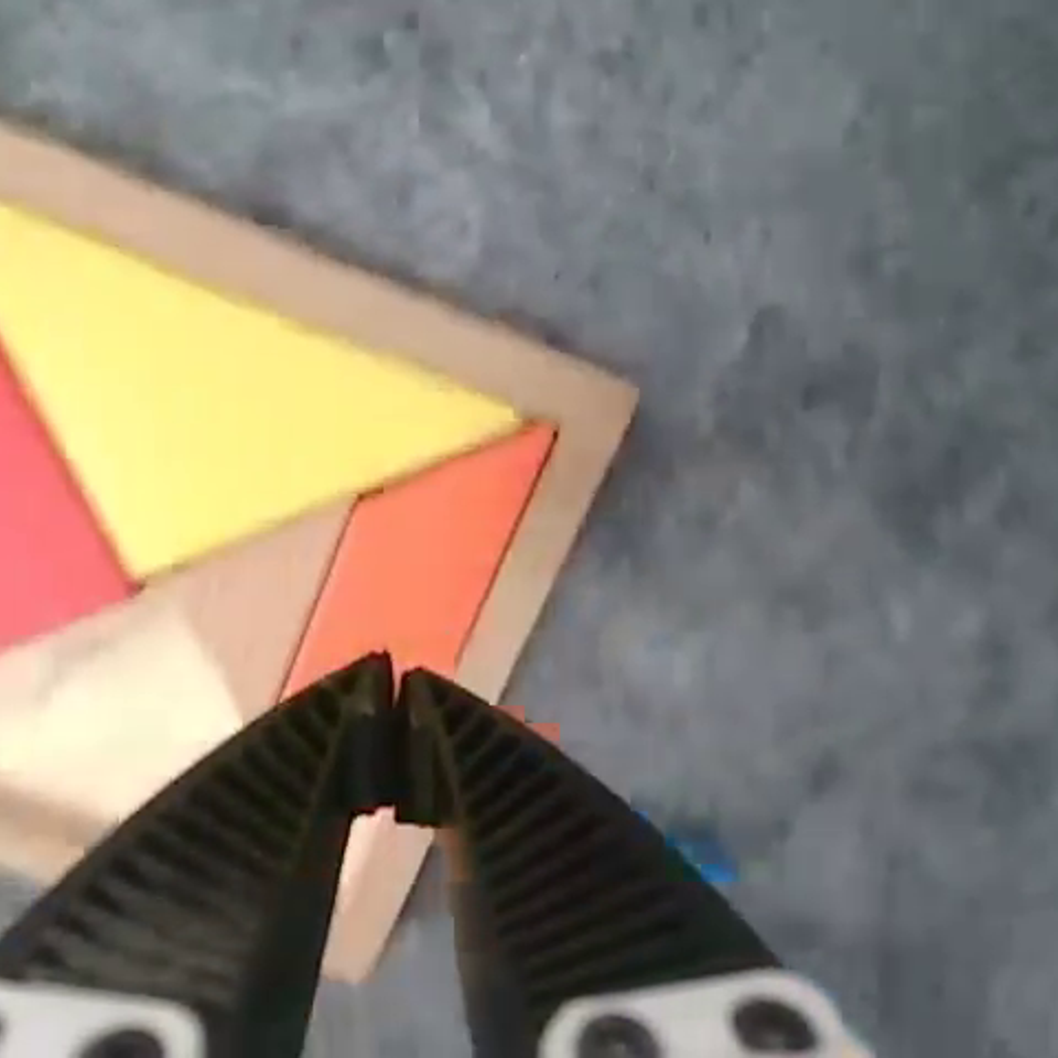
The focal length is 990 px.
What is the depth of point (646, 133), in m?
0.153
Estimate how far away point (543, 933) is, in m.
0.084
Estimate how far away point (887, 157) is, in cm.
15.6
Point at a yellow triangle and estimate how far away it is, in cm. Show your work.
Location: (206, 419)
Edges: (117, 549), (220, 293)
Span in the image = sqrt((220 - 117)^2 + (549 - 293)^2) = 276 px
Physical span ≈ 4.3 cm
Distance = focal length * physical span / span in the image = 990 * 4.3 / 276 = 15.4 cm
